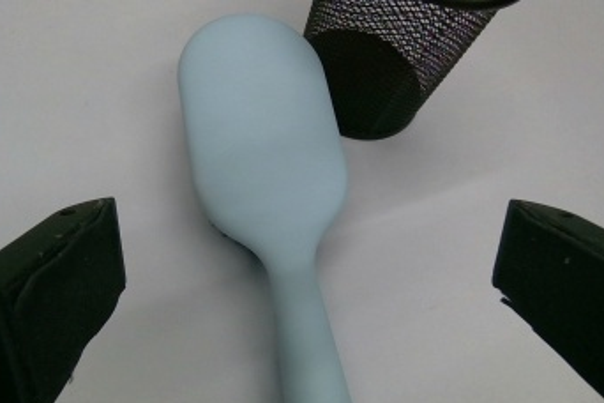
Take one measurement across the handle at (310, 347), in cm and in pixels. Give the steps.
Actual size ≈ 2.3 cm
Edges: (280, 354), (335, 343)
Apparent size = √((335 − 280)² + (354 − 343)²) = 56 px
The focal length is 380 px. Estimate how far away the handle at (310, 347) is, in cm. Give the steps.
Depth = focal length × actual size / apparent size = 380 × 2.3 / 56 = 15.6 cm
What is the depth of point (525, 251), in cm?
8.1
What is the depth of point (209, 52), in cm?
17.2
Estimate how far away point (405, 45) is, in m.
0.163
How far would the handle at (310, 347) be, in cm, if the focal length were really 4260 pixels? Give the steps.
Depth = focal length × actual size / apparent size = 4260 × 2.3 / 56 = 175.0 cm
